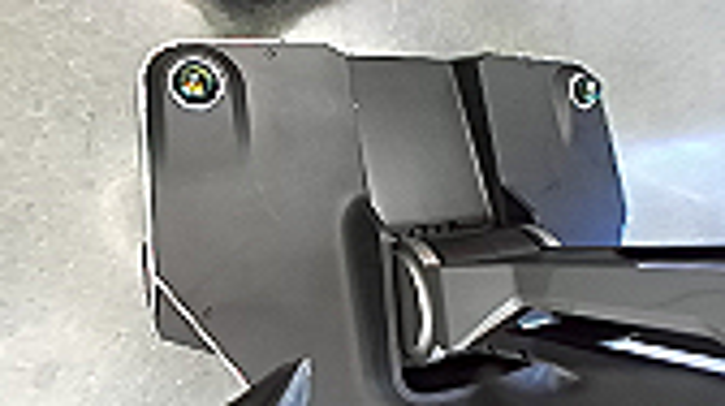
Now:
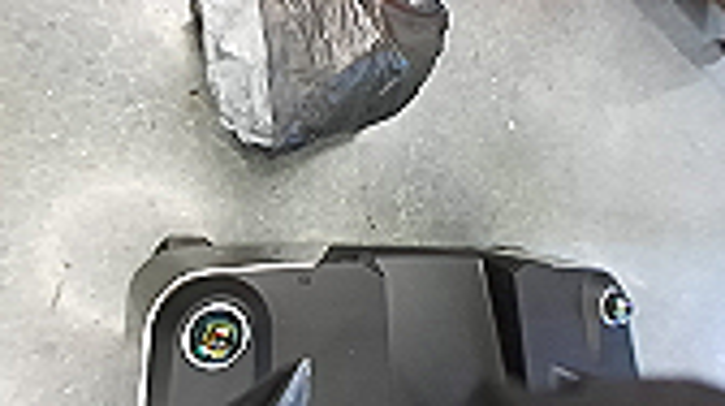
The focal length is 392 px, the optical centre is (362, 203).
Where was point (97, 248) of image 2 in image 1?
[114, 101]
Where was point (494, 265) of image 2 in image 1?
[461, 64]
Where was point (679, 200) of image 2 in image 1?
[695, 47]
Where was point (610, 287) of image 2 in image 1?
[579, 74]
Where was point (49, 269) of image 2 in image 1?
[78, 120]
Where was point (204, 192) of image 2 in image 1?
hidden
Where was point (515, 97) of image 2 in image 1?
out of view
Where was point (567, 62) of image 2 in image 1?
out of view
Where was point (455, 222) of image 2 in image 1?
hidden
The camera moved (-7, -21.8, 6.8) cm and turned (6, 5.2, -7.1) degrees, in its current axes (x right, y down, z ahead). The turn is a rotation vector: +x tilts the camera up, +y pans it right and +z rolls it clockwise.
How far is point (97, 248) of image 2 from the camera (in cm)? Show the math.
Match in image 1: (114, 101)
Lens distortion: small
Without the rotation = (114, 101) rotated by (-6, -5.2, 7.1) degrees = (82, 106)
Shift in y = 106 - 248 = -142 px
Pixels from centre = 106 - 203 = -97 px
Depth = (focal length · move down - pixels from centre · move ahead) / shift = (392 · (-21.8) - (-97) · 6.8) / (-142) = (-8545.6 - (-659.6)) / (-142) = -7886 / (-142) = 55.5 cm
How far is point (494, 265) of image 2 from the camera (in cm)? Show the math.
Match in image 1: (461, 64)
Lens distortion: small
Without the rotation = (461, 64) rotated by (-6, -5.2, 7.1) degrees = (435, 121)
Shift in y = 121 - 265 = -144 px
Pixels from centre = 121 - 203 = -82 px
Depth = (focal length · move down - pixels from centre · move ahead) / shift = (392 · (-21.8) - (-82) · 6.8) / (-144) = (-8545.6 - (-557.6)) / (-144) = -7988 / (-144) = 55.5 cm
